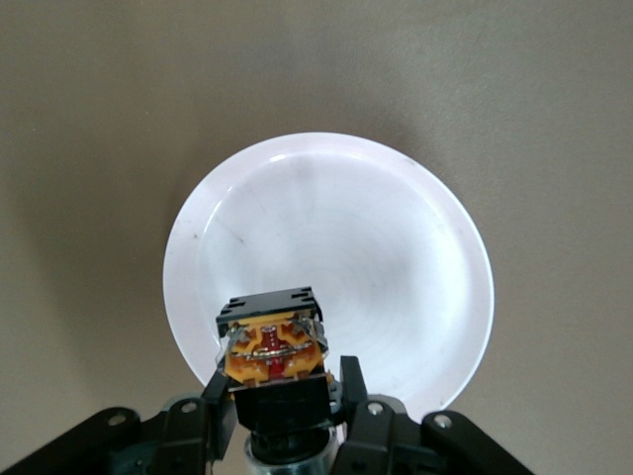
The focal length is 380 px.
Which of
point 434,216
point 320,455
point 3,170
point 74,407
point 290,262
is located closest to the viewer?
point 320,455

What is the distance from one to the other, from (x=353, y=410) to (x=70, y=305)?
0.233m

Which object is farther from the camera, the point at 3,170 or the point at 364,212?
the point at 3,170

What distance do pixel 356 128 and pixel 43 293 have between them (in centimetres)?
24.2

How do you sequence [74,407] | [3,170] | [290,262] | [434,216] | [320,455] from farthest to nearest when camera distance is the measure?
1. [74,407]
2. [3,170]
3. [290,262]
4. [434,216]
5. [320,455]

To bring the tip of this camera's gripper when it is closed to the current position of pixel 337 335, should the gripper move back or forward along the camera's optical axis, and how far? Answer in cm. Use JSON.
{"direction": "forward", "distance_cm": 6.8}

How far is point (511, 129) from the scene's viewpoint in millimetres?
192

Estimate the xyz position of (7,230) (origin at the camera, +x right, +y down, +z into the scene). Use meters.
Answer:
(-0.211, -0.006, 0.257)

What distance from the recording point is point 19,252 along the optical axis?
0.853ft

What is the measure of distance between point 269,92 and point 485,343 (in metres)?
0.177

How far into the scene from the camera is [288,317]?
0.440ft

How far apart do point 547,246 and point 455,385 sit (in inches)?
3.55

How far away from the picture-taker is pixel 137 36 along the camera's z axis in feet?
0.693

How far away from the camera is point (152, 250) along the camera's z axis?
242 mm

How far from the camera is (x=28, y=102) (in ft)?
0.760

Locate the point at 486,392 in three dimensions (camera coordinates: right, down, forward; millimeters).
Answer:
(100, 92, 228)

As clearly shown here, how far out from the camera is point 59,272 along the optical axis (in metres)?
0.258

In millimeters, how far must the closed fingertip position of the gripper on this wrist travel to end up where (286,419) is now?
37

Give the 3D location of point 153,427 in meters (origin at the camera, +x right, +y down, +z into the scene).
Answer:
(-0.049, 0.056, 0.113)

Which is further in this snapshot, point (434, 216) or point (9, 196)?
point (9, 196)

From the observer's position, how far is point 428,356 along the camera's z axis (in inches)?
8.76

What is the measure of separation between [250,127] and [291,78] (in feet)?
0.112

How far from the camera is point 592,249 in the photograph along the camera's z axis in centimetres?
19.9

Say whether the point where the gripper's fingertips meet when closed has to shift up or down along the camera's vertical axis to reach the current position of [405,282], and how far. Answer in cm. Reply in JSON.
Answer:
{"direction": "up", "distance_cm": 3.5}

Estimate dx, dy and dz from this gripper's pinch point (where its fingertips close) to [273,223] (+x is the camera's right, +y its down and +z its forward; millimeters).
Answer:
(-15, -69, 57)

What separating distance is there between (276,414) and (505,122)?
172 millimetres

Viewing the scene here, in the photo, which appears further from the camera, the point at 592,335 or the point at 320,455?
the point at 592,335
